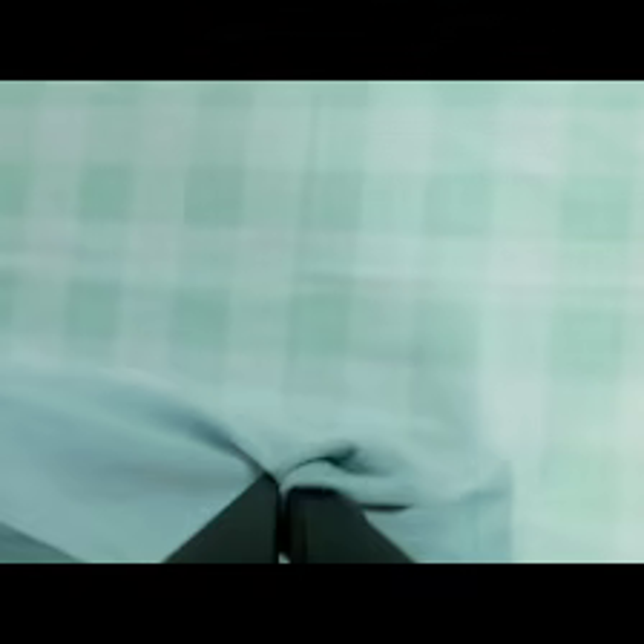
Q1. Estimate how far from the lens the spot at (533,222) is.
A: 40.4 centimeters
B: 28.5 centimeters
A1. A: 40.4 centimeters

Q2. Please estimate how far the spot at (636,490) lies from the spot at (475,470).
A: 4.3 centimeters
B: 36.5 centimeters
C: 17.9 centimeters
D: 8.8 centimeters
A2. D: 8.8 centimeters

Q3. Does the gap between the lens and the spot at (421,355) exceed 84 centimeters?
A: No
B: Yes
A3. A: No

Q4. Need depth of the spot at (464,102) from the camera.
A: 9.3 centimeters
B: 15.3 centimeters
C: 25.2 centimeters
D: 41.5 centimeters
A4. D: 41.5 centimeters

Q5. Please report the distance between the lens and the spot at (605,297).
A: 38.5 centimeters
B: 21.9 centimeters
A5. A: 38.5 centimeters

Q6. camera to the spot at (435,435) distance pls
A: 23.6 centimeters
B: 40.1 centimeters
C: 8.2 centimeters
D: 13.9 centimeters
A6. B: 40.1 centimeters

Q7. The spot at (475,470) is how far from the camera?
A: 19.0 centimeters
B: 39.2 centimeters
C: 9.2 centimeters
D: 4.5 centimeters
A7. B: 39.2 centimeters

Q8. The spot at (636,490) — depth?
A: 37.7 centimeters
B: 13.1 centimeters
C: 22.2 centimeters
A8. A: 37.7 centimeters

